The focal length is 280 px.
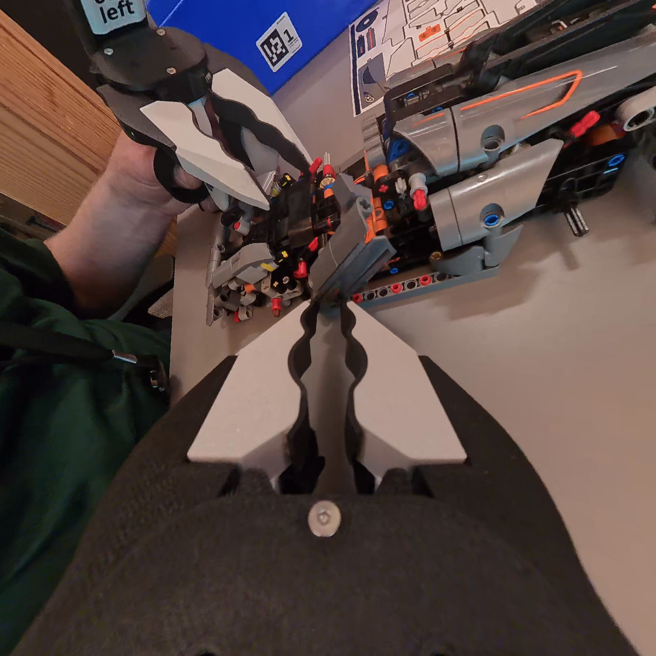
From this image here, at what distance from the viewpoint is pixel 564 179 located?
115mm

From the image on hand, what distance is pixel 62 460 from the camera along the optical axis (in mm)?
172

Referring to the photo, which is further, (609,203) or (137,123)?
(137,123)

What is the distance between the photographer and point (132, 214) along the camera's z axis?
28.4 cm

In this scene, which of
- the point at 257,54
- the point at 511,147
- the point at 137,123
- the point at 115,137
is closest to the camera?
the point at 511,147

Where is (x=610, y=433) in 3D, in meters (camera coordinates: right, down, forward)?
(0.105, 0.039, 0.102)

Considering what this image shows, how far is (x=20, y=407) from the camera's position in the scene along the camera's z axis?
0.175 meters

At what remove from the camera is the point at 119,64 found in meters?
0.181

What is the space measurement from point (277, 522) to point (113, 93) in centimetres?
26.0

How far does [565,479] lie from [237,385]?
0.125 metres

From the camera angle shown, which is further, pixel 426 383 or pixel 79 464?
pixel 79 464

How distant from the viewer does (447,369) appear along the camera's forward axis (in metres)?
0.137

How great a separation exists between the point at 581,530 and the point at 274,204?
0.218 meters

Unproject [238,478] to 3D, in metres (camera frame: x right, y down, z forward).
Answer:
(-0.020, 0.034, 0.062)

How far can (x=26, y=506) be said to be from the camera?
15.4 cm

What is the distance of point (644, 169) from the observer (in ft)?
0.405
